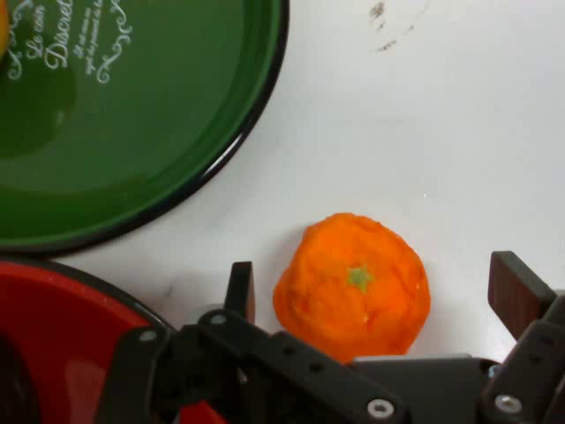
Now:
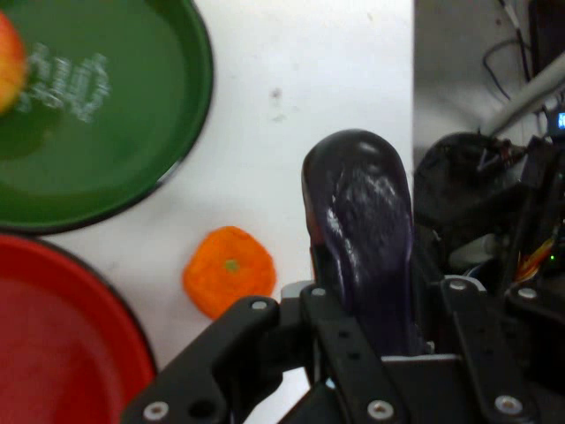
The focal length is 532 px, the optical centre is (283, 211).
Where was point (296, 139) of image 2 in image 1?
[417, 73]
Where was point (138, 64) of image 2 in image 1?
out of view
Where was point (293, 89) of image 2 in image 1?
[403, 2]
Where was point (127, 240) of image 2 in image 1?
[182, 252]
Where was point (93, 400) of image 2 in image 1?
out of view
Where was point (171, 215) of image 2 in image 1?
[244, 207]
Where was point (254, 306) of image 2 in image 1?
on the gripper
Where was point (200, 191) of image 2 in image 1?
[283, 167]
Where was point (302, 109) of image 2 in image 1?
[421, 29]
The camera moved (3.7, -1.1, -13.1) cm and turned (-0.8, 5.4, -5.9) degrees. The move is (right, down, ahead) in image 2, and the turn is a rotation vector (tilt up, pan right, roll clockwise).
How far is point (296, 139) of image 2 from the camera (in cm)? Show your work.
In image 1: (417, 73)
Lens distortion: small
With the camera's turn undone = (417, 73) rotated by (0.8, -5.4, 5.9) degrees = (379, 80)
Parallax in x = 379 - 296 = 83 px
Pixels from centre = 379 - 283 = 96 px
Depth = (focal length * move right - pixels from centre * move ahead) / parallax = (532 * 3.7 - 96 * (-13.1)) / 83 = (1968.4 - (-1257.6)) / 83 = 3226 / 83 = 38.9 cm
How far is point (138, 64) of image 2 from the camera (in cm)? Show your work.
In image 1: out of view, so can't triangulate
Depth by eye ~ 38.9 cm
